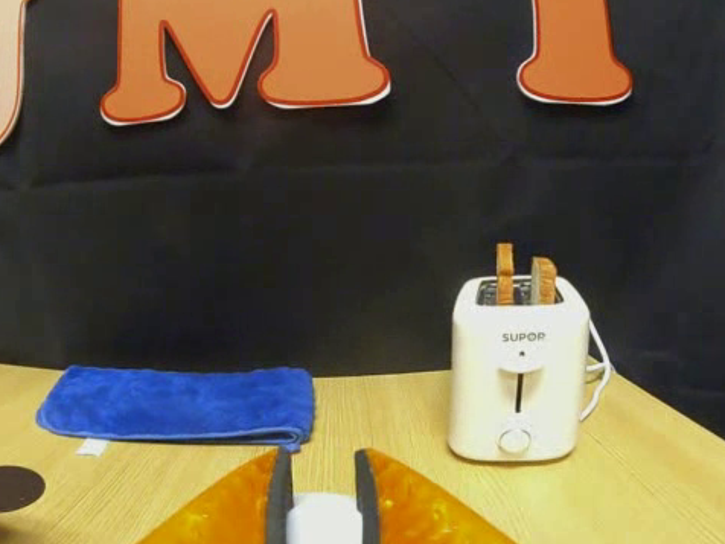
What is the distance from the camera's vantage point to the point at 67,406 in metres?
0.494

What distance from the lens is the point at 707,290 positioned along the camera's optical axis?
56.3 centimetres

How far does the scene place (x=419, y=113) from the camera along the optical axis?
1.759 ft

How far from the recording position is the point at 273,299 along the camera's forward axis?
0.610m

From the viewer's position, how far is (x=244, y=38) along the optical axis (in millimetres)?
503

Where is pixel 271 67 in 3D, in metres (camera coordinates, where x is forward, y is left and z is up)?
(0.515, 0.103, 0.272)

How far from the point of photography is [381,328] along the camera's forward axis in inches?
24.68

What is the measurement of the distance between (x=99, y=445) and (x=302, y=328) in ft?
1.003

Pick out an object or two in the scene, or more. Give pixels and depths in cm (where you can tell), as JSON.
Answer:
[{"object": "white teacup lid", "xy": [323, 526]}, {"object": "white toaster", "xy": [515, 387], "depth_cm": 38.7}, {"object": "folded blue cloth", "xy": [178, 404], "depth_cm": 53.6}, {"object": "dark round coaster", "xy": [2, 488], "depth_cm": 33.3}, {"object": "wooden table", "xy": [678, 534]}]

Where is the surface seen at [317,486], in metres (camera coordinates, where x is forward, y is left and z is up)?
(0.400, 0.036, -0.222)

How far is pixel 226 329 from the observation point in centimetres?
62.2

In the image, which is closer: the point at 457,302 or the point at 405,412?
the point at 457,302

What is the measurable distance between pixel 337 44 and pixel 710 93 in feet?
1.674

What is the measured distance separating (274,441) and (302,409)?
58mm

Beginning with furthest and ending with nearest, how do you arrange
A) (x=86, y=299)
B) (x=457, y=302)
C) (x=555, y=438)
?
(x=86, y=299) → (x=457, y=302) → (x=555, y=438)

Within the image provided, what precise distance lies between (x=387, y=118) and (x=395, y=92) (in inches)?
1.43

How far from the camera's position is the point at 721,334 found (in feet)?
1.834

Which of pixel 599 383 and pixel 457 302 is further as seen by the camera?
pixel 599 383
